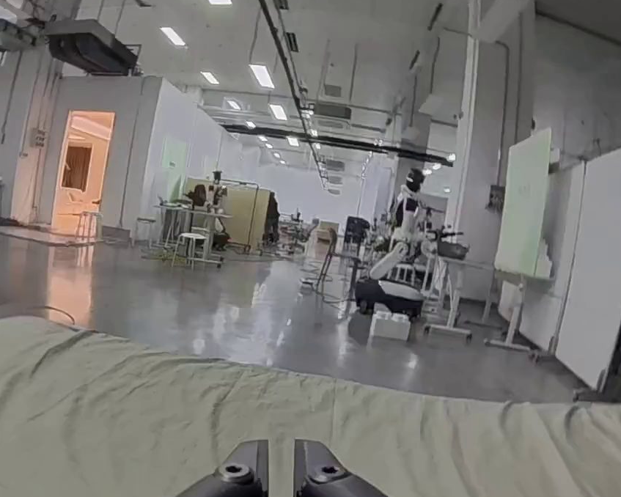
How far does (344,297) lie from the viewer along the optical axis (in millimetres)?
5028

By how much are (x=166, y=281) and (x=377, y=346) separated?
2485mm

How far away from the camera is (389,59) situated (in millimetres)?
7786

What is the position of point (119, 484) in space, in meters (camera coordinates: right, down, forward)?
(-0.237, 0.297, 0.433)

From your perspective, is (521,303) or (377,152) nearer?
(521,303)

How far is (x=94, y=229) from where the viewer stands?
659.5 centimetres

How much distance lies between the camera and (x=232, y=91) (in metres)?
7.72

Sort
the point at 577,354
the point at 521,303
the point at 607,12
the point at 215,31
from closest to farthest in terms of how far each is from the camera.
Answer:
the point at 577,354, the point at 521,303, the point at 607,12, the point at 215,31

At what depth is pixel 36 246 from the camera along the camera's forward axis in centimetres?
489.5

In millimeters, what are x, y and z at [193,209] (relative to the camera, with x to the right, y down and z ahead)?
(-1783, -611, 6224)

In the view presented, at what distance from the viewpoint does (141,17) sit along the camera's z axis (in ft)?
21.54

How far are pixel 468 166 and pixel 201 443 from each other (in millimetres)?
5950

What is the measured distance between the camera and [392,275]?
14.949 feet

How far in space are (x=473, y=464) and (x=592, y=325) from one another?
2.70 metres

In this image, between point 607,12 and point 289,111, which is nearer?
point 607,12

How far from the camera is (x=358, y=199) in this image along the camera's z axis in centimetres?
746.1

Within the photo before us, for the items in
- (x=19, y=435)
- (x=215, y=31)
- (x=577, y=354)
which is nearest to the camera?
(x=19, y=435)

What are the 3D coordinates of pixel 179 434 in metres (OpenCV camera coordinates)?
(-0.204, 0.295, 0.597)

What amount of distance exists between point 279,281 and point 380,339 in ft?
7.50

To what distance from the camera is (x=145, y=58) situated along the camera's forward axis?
699.3cm

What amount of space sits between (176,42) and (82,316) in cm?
653.4

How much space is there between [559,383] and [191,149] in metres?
7.04

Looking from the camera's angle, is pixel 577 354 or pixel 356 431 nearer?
pixel 356 431
